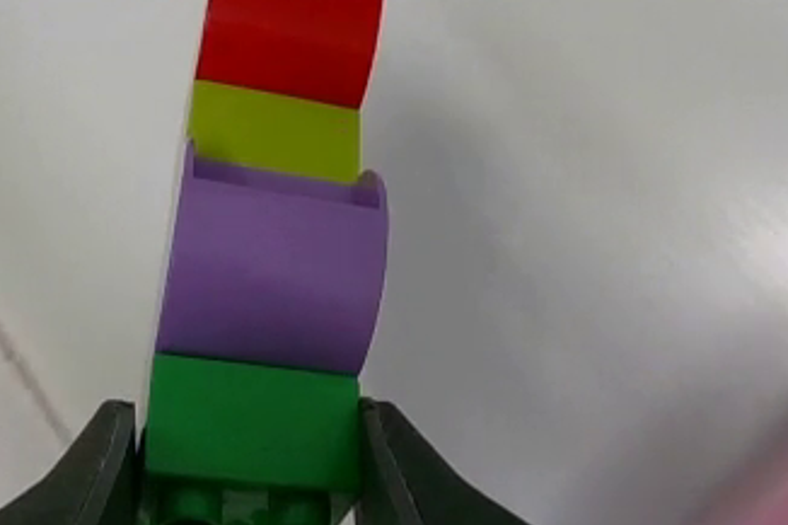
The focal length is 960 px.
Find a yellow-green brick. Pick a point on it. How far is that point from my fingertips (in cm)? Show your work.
Where the fingertips would meet: pixel (251, 423), depth ≈ 14.9 cm
Yellow-green brick: pixel (259, 129), depth ≈ 17.0 cm
Forward = object depth − fingertip depth = 17.0 − 14.9 = 2.1 cm
Right of the fingertips ≈ 0.1 cm
Down from the fingertips ≈ -4.9 cm
Straight-line distance = √(forward² + right² + down²) = √(2.1² + 0.1² + (-4.9)²) = 5.3 cm
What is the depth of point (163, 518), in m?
0.133
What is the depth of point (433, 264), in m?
0.339
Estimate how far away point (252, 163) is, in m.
0.165
